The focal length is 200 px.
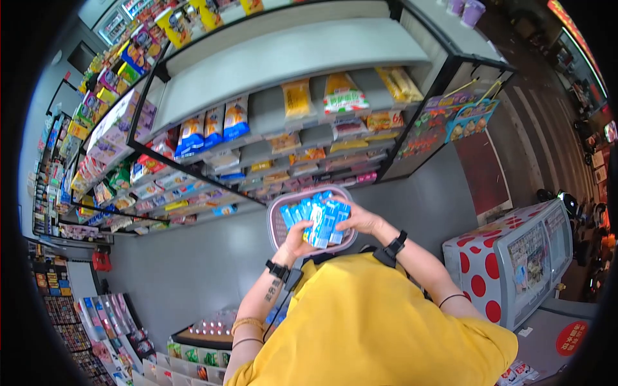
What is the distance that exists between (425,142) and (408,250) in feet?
1.936

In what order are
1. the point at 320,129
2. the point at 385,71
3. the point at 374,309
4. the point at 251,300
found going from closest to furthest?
the point at 374,309, the point at 251,300, the point at 385,71, the point at 320,129

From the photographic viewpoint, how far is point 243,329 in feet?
1.236

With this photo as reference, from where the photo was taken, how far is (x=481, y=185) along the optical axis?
6.519 feet

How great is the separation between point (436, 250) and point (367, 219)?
1.672 meters

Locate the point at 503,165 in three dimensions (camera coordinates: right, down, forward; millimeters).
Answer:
(2833, -360, 2065)

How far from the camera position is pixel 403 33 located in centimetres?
46.1

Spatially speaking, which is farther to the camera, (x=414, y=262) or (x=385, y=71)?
(x=385, y=71)

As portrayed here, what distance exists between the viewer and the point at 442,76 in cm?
41.3

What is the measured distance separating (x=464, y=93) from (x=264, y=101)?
0.682 metres

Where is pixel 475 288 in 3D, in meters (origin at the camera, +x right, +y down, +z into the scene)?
(1.109, 0.714, 0.955)

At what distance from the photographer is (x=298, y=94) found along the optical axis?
573 millimetres

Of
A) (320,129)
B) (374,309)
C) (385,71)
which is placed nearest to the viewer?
(374,309)

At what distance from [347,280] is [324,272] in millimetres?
102

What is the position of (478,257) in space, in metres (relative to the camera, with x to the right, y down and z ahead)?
(1.062, 0.461, 0.965)

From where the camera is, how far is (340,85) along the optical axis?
60.7 cm

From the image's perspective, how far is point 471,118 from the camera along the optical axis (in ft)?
1.864

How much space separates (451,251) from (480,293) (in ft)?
1.528

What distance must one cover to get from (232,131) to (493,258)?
4.882 ft

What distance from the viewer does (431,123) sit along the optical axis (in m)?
0.628

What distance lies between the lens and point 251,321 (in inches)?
15.41

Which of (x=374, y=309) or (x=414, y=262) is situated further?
(x=414, y=262)
